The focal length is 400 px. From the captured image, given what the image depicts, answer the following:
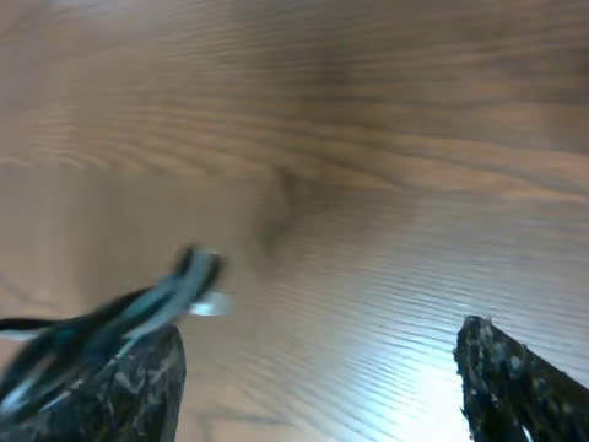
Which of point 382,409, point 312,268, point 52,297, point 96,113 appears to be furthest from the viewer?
point 52,297

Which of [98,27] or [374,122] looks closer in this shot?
[374,122]

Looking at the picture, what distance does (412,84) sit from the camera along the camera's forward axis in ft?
0.81

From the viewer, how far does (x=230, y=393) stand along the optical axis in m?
0.34

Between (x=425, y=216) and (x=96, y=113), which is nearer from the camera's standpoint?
(x=425, y=216)

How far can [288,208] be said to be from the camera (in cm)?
30.3

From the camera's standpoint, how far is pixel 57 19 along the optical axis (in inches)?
22.00

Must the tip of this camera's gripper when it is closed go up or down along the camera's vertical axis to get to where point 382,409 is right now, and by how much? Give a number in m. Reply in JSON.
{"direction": "down", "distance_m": 0.087}

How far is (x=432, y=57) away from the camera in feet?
0.79

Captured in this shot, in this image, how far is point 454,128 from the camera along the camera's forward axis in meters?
0.23

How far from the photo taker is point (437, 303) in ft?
0.77

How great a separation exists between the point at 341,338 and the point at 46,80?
0.56 meters

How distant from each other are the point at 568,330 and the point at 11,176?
0.74 meters

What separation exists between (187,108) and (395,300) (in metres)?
0.26

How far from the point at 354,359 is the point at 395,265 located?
7.1 cm

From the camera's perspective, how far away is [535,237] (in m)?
0.20

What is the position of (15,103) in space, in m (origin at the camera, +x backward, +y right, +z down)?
(-0.640, -0.439, -0.185)

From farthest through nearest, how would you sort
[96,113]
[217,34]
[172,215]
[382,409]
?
[96,113] > [172,215] > [217,34] > [382,409]

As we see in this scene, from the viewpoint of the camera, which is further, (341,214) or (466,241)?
(341,214)

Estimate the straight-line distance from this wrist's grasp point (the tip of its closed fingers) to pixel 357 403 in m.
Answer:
0.19

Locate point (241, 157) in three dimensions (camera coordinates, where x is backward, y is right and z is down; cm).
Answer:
(-33.6, -4.4, -5.3)

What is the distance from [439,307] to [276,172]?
15.5 centimetres

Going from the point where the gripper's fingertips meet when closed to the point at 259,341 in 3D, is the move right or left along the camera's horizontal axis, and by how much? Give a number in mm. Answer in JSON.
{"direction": "left", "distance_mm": 31}

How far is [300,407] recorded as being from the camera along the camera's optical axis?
0.29 m

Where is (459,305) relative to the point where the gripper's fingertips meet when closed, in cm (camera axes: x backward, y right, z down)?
(-13.2, 9.2, 1.4)

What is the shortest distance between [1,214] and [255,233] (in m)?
0.55

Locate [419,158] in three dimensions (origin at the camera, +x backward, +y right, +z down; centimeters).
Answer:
(-24.3, 7.7, -3.8)
